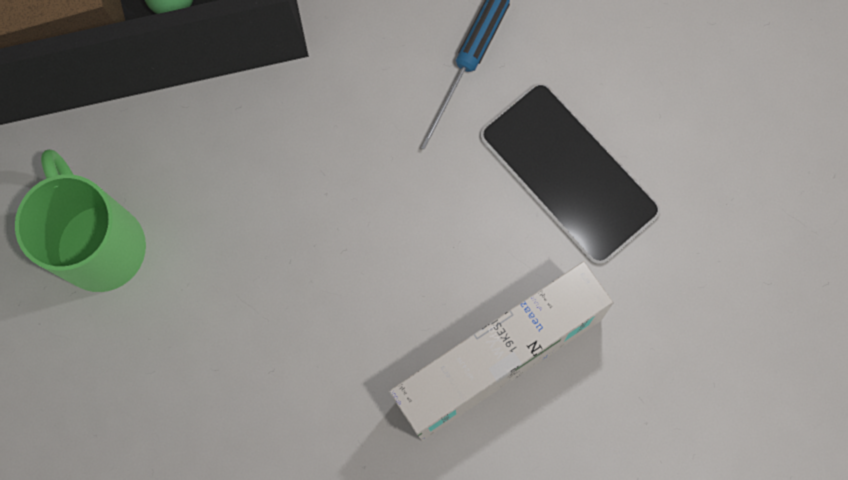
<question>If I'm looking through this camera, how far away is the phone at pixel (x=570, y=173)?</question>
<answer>roughly 1017 millimetres</answer>
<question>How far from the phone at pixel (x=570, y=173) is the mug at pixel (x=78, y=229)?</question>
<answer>roughly 414 millimetres</answer>
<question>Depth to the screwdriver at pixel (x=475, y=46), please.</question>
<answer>roughly 1032 millimetres</answer>
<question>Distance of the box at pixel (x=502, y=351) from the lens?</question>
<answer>roughly 903 millimetres</answer>
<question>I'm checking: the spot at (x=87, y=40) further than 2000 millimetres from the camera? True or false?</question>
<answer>false</answer>
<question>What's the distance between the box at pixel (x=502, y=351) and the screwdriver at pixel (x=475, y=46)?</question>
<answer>roughly 277 millimetres</answer>
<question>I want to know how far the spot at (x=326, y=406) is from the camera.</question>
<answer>roughly 992 millimetres</answer>
